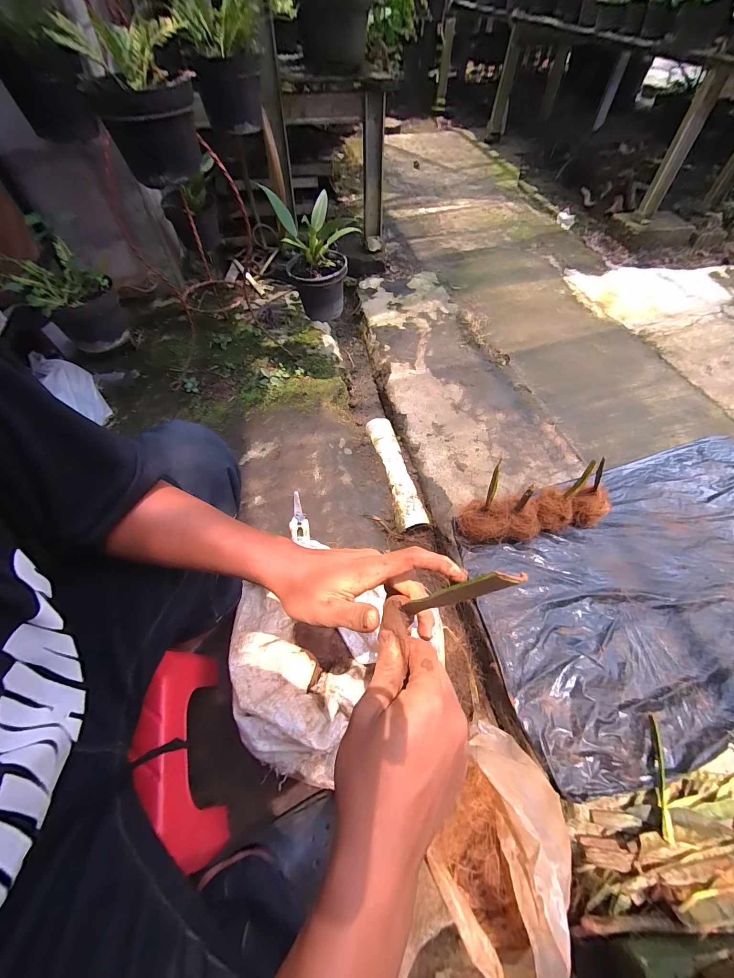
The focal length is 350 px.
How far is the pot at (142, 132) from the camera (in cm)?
63.1
